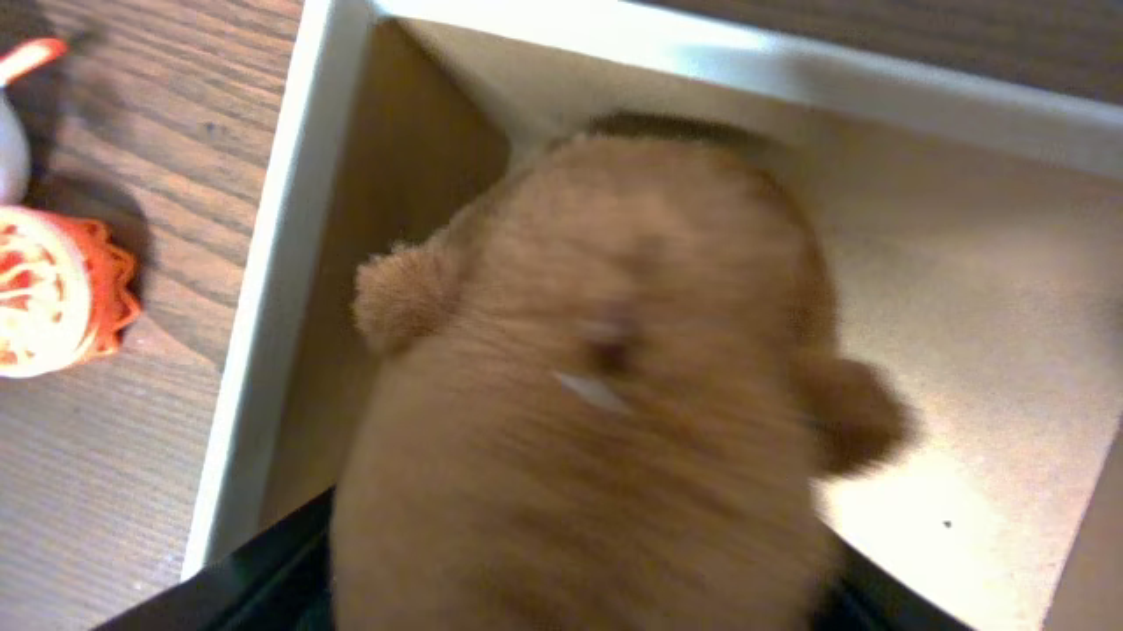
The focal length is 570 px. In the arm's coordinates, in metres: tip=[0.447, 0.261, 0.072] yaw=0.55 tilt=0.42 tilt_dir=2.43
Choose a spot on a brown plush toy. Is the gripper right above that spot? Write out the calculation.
Brown plush toy: at (622, 400)
Going straight down, the gripper lands at: (590, 421)
Gap right in the image ≈ 0.012 m
Gap up in the image ≈ 0.027 m
Image right, in the arm's axes = (cos(yaw), sin(yaw)) = (cos(0.55), sin(0.55)) = (0.853, 0.523)
Image up, in the arm's axes = (-sin(yaw), cos(yaw)) = (-0.523, 0.853)
Move = gap right × image right + gap up × image up = 0.012 × (0.853, 0.523) + 0.027 × (-0.523, 0.853) = (-0.004, 0.029) m
New position = tip + move = (0.447, 0.261) + (-0.004, 0.029) = (0.443, 0.290) m
Length of the move = √((-0.004)² + 0.029²) = 0.029 m
Lined up (within 0.02 m)? 0.029 ≥ 0.02, so no
